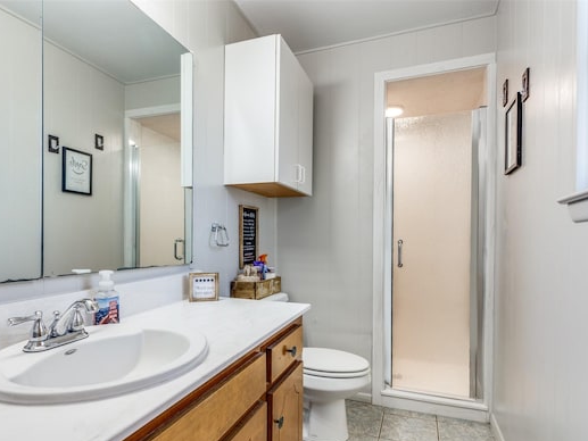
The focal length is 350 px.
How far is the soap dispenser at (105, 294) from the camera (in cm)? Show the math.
Opposite edges: (105, 270), (107, 324)
True span: about 17.5 cm
Apparent span = sqrt((107 - 105)^2 + (324 - 270)^2) = 54 px
Depth = focal length * true span / apparent span = 350 * 17.5 / 54 = 113.4 cm
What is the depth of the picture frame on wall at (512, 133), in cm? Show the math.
Opposite edges: (516, 93), (514, 171)
True span: about 36.6 cm
Apparent span = sqrt((516 - 514)^2 + (171 - 93)^2) = 78 px
Depth = focal length * true span / apparent span = 350 * 36.6 / 78 = 164.2 cm
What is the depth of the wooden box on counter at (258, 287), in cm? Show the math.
Opposite edges: (230, 290), (281, 286)
True span: about 28.7 cm
Apparent span = sqrt((281 - 230)^2 + (290 - 286)^2) = 51 px
Depth = focal length * true span / apparent span = 350 * 28.7 / 51 = 197.0 cm
